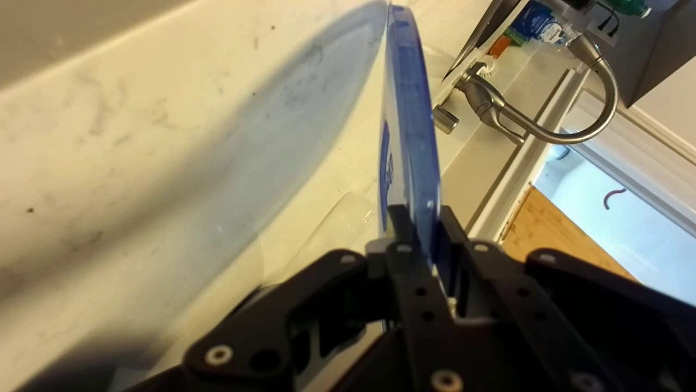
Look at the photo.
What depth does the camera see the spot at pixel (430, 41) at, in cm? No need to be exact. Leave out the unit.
41
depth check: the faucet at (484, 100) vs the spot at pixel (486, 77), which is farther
spot at pixel (486, 77)
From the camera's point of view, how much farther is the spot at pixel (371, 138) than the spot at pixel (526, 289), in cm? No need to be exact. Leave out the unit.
36
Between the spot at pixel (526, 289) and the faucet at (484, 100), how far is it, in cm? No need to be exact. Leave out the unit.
90
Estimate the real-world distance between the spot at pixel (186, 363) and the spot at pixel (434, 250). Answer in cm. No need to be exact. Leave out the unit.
10
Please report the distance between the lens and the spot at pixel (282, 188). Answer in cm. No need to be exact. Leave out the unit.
30
